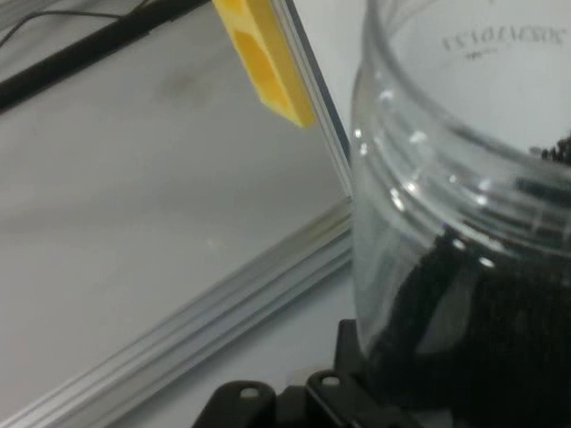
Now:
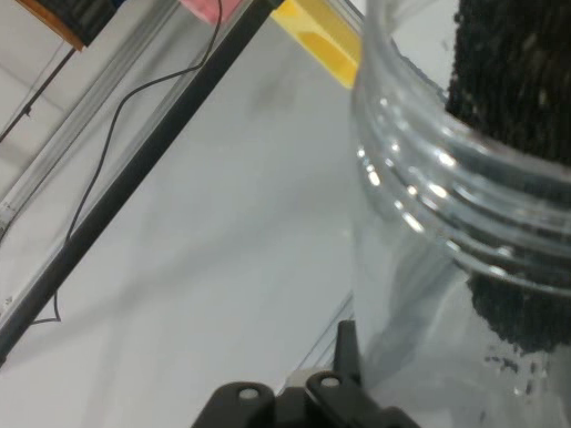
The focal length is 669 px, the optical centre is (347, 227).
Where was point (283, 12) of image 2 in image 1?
[226, 2]
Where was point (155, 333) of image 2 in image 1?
out of view
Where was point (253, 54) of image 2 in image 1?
[181, 41]
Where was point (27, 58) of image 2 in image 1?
out of view
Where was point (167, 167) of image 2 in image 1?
[47, 114]
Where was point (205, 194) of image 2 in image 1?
[76, 154]
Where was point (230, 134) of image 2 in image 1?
[126, 106]
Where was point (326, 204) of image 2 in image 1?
[199, 208]
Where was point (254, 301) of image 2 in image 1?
[85, 278]
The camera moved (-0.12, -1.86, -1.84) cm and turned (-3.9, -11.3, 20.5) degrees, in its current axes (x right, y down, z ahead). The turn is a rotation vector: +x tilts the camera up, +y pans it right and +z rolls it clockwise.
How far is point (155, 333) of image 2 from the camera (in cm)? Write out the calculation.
In image 1: out of view, so can't triangulate
Estimated depth ≈ 144.3 cm
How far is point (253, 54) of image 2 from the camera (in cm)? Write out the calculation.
In image 1: (181, 41)
Lens distortion: small
Without the rotation = (181, 41) rotated by (3.9, 11.3, -20.5) degrees = (251, 46)
Disparity in y = 46 - 54 = -8 px, too small to triangulate
Estimated depth ≈ 202.4 cm
